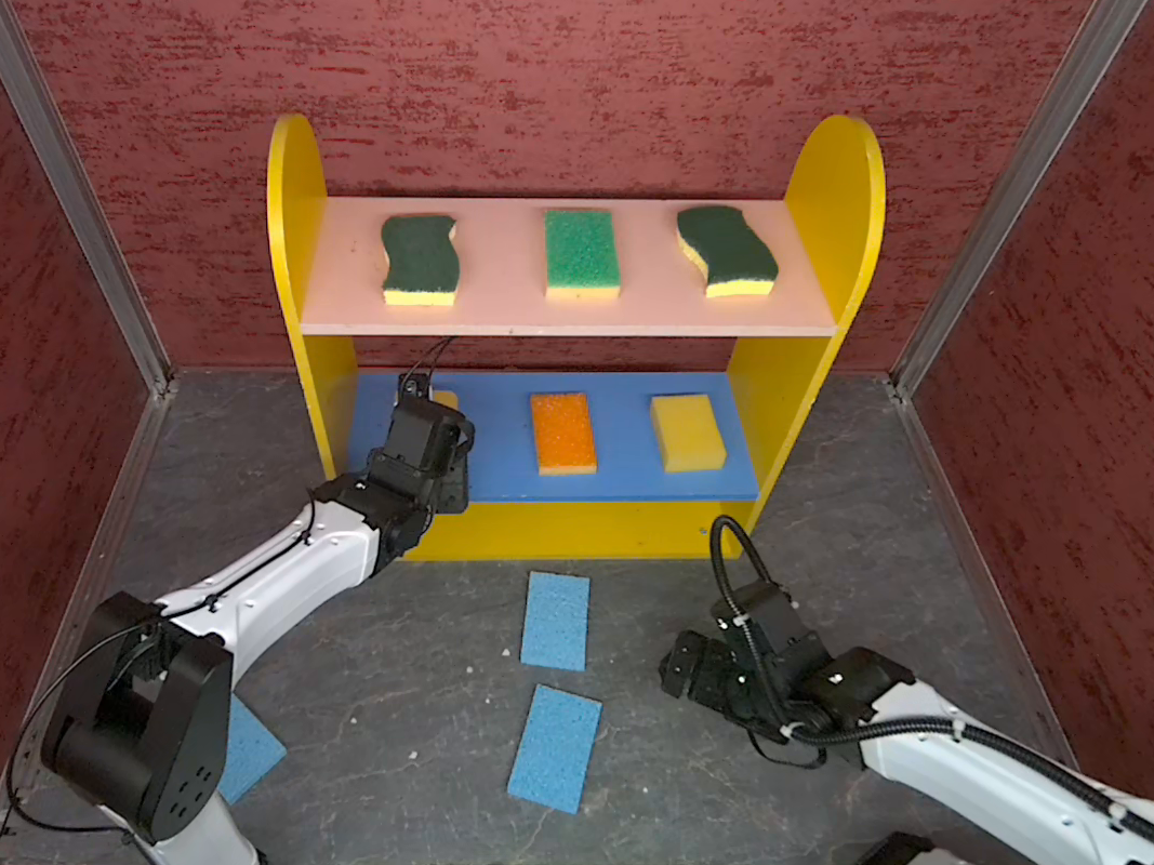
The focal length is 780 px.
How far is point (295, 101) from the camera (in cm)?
92.4
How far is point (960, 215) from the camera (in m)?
1.05
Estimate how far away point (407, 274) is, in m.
0.72
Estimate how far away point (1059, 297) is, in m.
0.94
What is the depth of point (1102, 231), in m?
0.87
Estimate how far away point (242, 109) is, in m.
0.93
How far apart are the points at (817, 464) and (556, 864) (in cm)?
65.7
